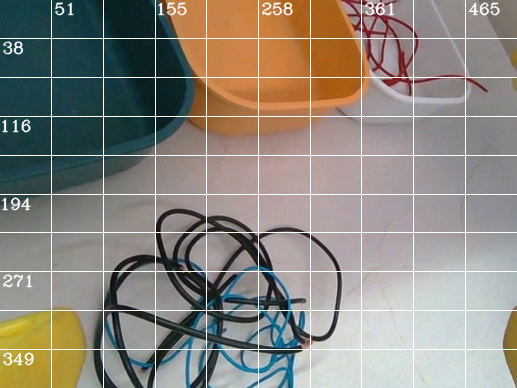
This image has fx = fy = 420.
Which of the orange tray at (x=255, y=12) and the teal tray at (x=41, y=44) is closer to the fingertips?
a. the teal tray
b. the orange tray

a. the teal tray

